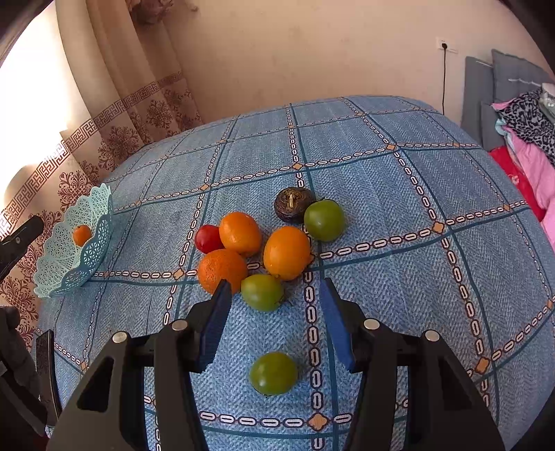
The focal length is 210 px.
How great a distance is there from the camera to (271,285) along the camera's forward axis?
14.6 centimetres

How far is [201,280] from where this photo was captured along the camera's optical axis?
0.504 feet

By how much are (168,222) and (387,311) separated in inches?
10.23

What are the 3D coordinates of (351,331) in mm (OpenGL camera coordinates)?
(29, -40, -72)

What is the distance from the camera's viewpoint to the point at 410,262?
148 mm

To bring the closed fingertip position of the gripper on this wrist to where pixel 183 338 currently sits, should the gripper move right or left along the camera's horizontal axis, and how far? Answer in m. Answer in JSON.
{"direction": "left", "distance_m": 0.036}

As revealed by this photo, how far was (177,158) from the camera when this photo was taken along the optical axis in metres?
0.356

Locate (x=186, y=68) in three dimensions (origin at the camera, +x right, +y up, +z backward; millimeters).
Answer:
(-482, 864, -838)

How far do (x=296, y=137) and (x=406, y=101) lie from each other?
295 millimetres

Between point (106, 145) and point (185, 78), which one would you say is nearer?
point (106, 145)

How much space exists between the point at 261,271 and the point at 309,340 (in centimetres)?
7.2

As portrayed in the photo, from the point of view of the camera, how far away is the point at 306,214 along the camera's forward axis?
0.177m

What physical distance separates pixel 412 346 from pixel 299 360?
88 millimetres

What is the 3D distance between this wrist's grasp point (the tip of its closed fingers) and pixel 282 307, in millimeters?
36

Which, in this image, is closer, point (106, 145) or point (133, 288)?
point (133, 288)

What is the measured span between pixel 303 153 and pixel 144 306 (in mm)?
267

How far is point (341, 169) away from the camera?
0.240 metres

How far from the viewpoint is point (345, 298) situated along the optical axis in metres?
0.149

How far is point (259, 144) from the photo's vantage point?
31.9 centimetres

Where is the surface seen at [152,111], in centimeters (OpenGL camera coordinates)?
(-50.1, 47.4, -66.2)

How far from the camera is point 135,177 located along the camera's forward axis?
356mm

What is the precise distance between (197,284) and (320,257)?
113 millimetres

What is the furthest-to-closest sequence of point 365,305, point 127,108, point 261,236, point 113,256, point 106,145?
point 127,108, point 106,145, point 113,256, point 261,236, point 365,305

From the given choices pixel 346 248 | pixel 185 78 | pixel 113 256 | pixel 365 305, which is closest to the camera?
pixel 365 305

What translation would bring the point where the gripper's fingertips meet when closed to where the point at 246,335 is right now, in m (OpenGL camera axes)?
(-0.023, -0.044, -0.017)

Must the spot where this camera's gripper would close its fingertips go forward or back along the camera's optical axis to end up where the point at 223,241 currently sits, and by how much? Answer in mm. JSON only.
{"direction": "forward", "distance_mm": 50}

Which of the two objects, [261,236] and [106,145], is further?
[106,145]
